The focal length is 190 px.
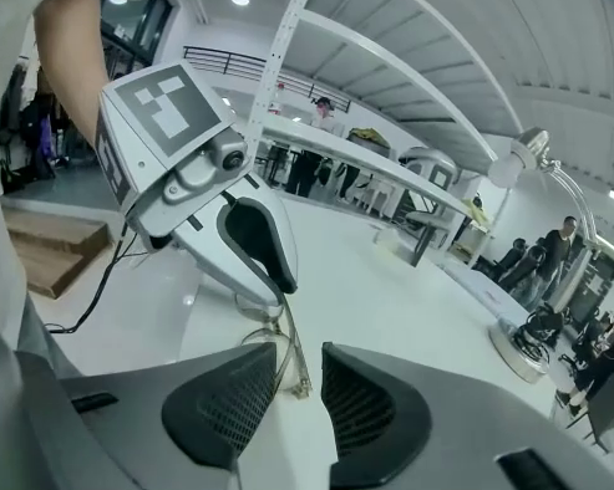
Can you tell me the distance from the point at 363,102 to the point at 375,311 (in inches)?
54.12

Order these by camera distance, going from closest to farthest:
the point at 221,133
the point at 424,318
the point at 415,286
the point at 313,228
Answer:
the point at 221,133 < the point at 424,318 < the point at 415,286 < the point at 313,228

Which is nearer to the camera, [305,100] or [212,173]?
[212,173]

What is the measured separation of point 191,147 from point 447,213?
2245mm

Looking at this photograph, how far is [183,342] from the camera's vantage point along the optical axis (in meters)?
0.124

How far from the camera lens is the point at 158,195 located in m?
0.102

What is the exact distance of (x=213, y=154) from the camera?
115 millimetres

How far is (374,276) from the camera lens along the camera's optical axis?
0.331 metres

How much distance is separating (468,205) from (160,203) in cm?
154.8

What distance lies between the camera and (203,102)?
0.315ft

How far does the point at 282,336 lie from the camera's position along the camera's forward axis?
0.165 m

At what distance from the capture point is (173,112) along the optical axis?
81 millimetres

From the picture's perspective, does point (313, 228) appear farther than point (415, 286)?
Yes

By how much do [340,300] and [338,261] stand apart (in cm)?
10.9

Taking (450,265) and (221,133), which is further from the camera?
(450,265)

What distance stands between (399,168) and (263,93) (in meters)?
0.628

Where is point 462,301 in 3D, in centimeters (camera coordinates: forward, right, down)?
(34.8, 35.4, 12.6)

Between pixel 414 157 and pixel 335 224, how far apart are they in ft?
3.283

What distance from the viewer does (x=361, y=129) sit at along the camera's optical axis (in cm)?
100.5

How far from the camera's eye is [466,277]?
93.0 centimetres

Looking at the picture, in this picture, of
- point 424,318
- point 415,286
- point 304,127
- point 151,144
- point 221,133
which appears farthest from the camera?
point 304,127

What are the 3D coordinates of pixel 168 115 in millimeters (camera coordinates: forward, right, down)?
(79, -77, -74)

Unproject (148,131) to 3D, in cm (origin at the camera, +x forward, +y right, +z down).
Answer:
(7.2, -8.2, -6.0)
